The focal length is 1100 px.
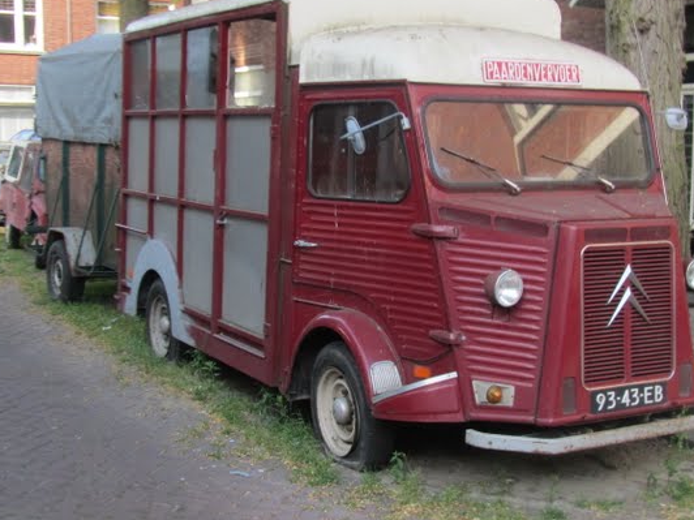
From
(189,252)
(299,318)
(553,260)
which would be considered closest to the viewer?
(553,260)

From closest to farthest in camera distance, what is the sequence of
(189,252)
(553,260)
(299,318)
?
1. (553,260)
2. (299,318)
3. (189,252)

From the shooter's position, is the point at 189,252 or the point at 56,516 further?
the point at 189,252

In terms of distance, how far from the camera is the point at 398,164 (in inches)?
236

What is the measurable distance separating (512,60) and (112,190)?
20.1 feet

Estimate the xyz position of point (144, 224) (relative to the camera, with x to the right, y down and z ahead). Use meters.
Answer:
(-1.73, -0.30, 9.43)

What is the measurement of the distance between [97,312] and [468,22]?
6204mm

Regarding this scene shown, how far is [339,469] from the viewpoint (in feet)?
20.6

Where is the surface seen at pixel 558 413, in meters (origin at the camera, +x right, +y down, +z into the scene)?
(1.07, 0.78, 5.51)

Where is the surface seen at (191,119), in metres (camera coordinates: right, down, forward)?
(-1.17, -1.06, 8.34)

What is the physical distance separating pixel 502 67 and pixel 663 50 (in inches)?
83.7

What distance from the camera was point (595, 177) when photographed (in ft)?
20.3

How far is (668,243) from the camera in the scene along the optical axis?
5857 mm

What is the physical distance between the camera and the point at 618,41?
782 cm

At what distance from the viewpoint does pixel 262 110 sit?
708cm

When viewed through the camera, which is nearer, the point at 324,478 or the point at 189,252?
the point at 324,478

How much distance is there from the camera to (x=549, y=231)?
18.0 feet

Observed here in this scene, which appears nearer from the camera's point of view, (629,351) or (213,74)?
(629,351)

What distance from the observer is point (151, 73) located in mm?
9175

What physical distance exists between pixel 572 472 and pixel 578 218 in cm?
156

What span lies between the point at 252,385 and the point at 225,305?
910mm

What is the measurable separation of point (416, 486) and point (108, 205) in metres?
6.46

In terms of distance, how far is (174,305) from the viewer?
341 inches
